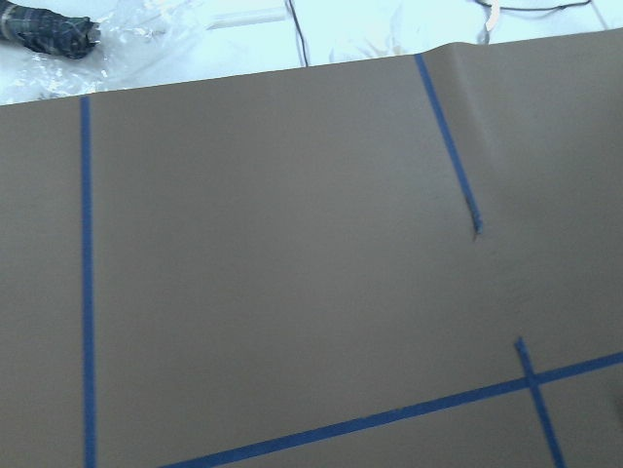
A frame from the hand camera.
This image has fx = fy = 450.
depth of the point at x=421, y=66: 56 centimeters
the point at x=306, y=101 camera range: 53 centimeters
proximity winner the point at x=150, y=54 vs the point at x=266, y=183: the point at x=266, y=183
